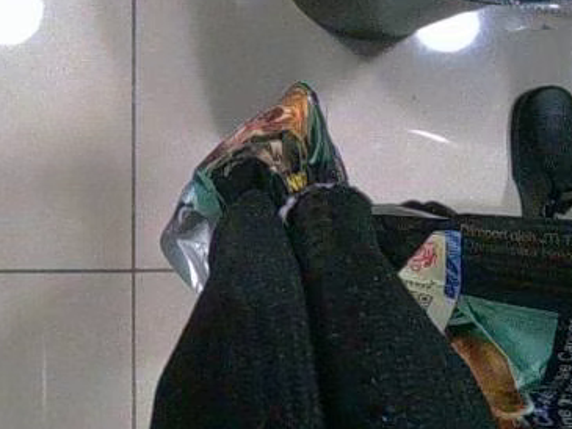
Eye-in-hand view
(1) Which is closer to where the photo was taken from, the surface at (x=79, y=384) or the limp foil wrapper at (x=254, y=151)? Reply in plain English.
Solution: The limp foil wrapper at (x=254, y=151) is in front.
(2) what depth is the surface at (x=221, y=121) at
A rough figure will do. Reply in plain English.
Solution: Depth: 617 millimeters.
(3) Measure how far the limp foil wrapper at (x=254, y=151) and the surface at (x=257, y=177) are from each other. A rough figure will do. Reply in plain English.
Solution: It's about 5 millimeters.
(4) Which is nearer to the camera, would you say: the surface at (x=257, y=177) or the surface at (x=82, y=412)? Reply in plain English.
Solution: Going with the surface at (x=257, y=177).
